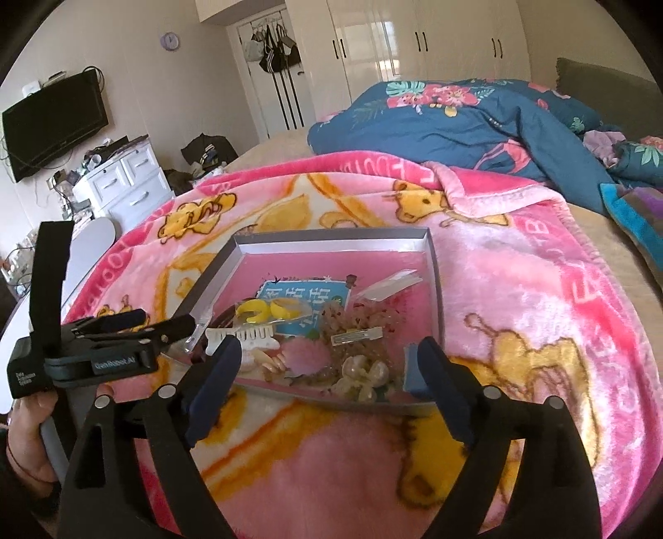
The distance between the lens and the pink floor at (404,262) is 32.3 centimeters.
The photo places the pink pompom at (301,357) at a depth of 22.5 centimeters.
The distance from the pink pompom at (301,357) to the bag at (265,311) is 6.4 centimeters.
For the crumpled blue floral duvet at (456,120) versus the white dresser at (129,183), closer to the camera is the crumpled blue floral duvet.
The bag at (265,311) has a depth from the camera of 25.8 centimeters.
